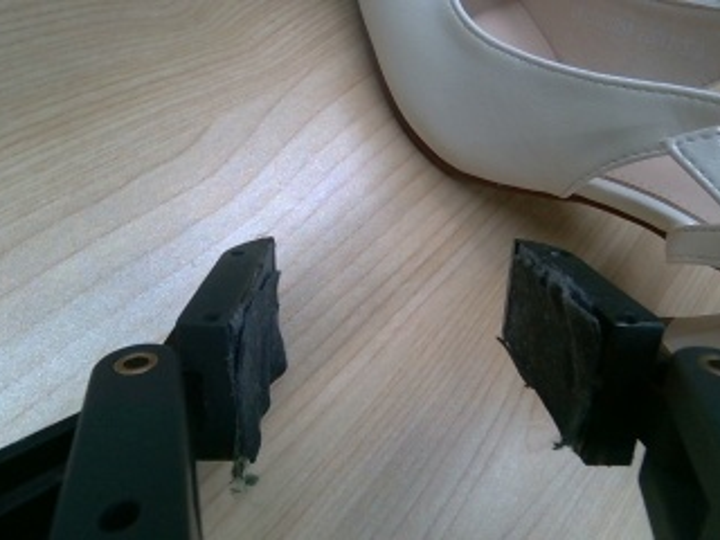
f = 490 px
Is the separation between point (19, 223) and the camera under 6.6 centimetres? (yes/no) no
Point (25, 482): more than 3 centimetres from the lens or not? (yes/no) yes
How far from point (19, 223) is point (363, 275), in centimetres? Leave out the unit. 8.7
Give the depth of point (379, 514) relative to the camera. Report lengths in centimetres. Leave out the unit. 12.0
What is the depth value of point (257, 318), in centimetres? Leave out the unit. 8.6
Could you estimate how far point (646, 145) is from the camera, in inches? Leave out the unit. 4.5
